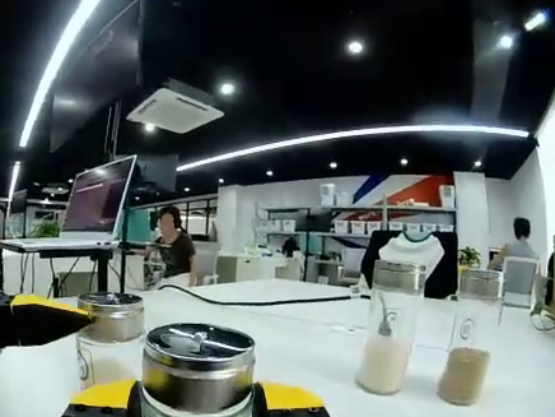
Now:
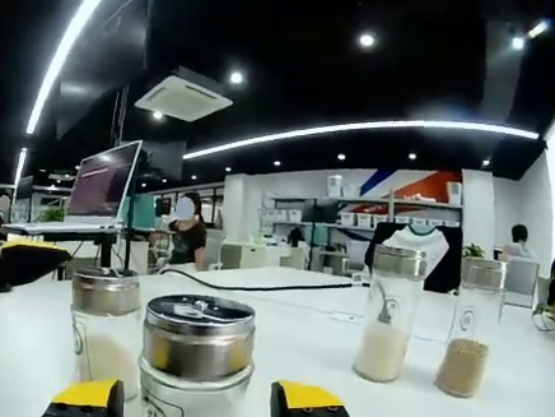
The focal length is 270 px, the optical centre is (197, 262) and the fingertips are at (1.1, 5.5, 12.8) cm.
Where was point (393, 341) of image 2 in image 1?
[395, 354]
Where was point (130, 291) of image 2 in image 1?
[134, 317]
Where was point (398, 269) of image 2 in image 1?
[398, 283]
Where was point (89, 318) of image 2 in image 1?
[95, 344]
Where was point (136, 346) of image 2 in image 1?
[140, 373]
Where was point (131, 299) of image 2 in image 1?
[136, 324]
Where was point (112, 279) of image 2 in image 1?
[117, 307]
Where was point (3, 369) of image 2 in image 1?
[8, 389]
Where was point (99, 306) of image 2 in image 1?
[105, 333]
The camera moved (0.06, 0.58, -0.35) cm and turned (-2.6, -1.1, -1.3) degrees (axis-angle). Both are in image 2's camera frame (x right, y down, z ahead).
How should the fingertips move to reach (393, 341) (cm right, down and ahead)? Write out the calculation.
In image 1: (395, 354)
Lens distortion: too large to triangulate
Estimated depth: about 17.7 cm
Right of the camera: about 16.7 cm
Down from the camera: about 6.7 cm
From the fingertips = (right, down, depth) - fingertips = (16.7, 6.7, 17.7) - (1.1, 5.5, 12.8) = (15.6, 1.2, 4.9) cm
Would closing now pinch that exact spot? no
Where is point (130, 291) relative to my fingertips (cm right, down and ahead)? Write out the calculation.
In image 1: (134, 317)
Lens distortion: too large to triangulate
Estimated depth: about 15.8 cm
Right of the camera = (x - centre x) * depth / focal length = (130 - 197) * 15.8 / 270 = -3.9 cm
Down from the camera = (y - centre y) * depth / focal length = (291 - 262) * 15.8 / 270 = 1.7 cm
From the fingertips = (right, down, depth) - fingertips = (-3.9, 1.7, 15.8) - (1.1, 5.5, 12.8) = (-5.0, -3.8, 3.0) cm
Would closing now pinch that exact spot? no
